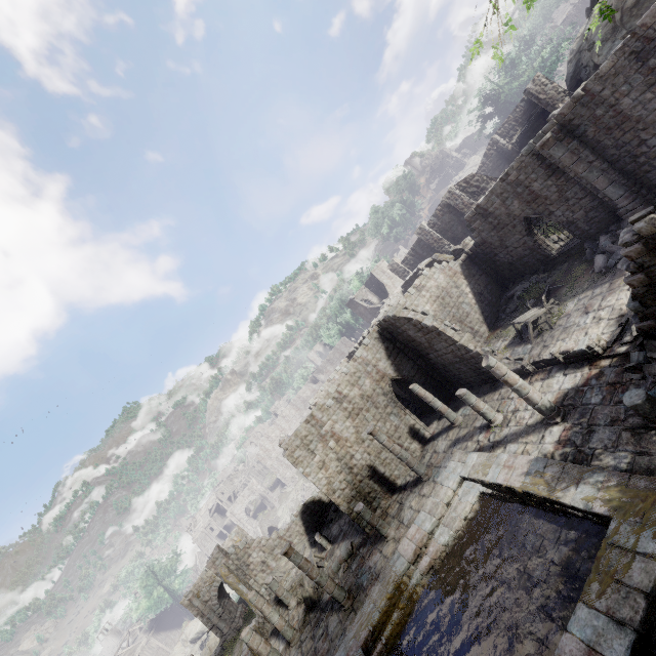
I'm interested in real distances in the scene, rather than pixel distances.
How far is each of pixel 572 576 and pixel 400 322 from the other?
44.7 ft

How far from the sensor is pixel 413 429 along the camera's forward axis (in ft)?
68.8

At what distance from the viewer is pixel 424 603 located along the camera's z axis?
11883 mm

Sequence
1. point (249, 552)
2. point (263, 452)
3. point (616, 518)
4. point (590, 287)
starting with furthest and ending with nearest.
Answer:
point (263, 452)
point (249, 552)
point (590, 287)
point (616, 518)

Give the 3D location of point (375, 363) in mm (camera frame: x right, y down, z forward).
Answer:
(3179, 2358, 21875)

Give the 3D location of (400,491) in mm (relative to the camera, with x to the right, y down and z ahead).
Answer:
(4217, 9540, 19141)

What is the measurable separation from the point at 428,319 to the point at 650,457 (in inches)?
426

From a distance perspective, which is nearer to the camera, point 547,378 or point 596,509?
point 596,509

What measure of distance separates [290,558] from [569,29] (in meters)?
82.6

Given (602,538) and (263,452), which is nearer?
(602,538)

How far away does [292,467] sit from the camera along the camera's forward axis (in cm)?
6531

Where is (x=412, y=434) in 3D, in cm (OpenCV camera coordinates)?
(538, 675, 2088)

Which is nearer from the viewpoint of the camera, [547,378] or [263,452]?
[547,378]

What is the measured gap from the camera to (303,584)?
835 inches

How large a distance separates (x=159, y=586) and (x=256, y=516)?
20.3 m

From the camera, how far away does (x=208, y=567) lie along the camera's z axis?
24.9m

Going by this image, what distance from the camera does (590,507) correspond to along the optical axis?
8500 millimetres

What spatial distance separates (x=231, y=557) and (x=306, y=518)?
637 cm

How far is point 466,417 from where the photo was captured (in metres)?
18.3

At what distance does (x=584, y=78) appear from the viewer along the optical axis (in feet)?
92.3

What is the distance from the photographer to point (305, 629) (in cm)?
1734

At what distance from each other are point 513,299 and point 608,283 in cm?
751

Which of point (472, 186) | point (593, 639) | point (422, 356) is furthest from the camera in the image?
point (472, 186)
